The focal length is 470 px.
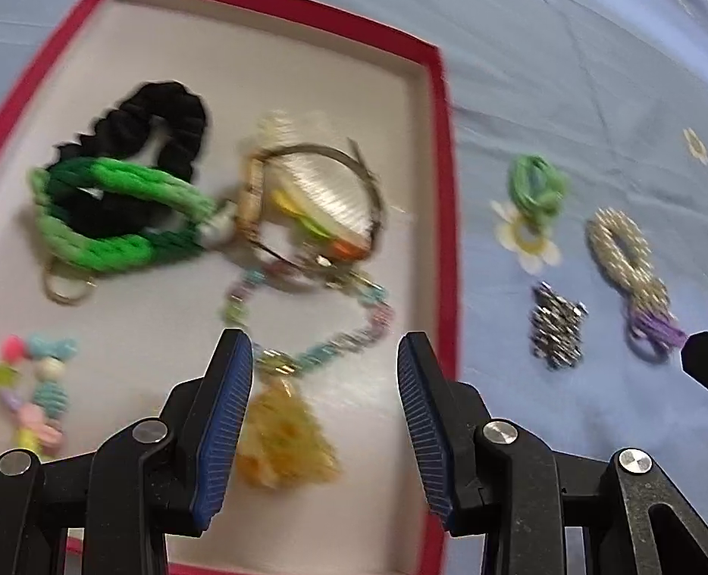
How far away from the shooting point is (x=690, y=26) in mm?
584

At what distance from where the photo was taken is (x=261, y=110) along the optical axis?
8.86 inches

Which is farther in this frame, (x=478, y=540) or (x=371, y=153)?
(x=371, y=153)

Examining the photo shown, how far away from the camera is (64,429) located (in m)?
0.144

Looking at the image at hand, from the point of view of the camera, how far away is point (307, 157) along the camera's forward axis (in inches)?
8.05

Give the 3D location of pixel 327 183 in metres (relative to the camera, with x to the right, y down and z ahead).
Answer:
(-0.012, -0.046, 0.205)

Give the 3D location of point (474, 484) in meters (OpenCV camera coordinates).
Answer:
(0.021, 0.035, 0.075)

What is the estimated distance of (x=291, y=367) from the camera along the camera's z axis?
18.4cm

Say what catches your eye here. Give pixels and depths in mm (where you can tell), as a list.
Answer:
- black scrunchie [170,117]: 188 mm
- yellow pendant [286,432]: 152 mm
- red-rimmed tray [445,152]: 229 mm
- green braided band [111,213]
- watch [324,198]: 204 mm
- pastel bead bracelet [39,395]

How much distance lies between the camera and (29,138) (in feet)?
0.572

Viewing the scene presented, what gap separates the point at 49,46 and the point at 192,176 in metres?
0.104

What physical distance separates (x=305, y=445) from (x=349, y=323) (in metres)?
0.063

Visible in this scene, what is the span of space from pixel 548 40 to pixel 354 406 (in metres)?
0.354

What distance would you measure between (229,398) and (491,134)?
0.814ft

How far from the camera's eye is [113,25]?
0.211 meters

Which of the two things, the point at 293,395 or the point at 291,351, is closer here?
the point at 293,395

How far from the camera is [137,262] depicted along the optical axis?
16.9 centimetres
